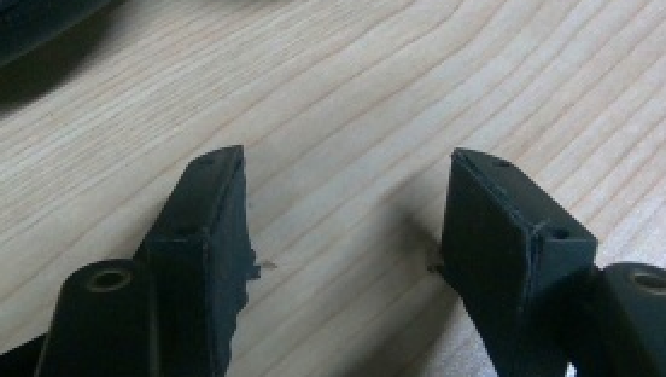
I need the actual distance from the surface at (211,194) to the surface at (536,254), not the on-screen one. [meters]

0.046 m

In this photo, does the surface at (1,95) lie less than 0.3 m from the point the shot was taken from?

yes

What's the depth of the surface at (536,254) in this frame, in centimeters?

7.0 cm

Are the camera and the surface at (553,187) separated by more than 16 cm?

no

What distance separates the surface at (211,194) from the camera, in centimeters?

7.8 cm

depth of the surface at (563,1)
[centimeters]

14.6 cm

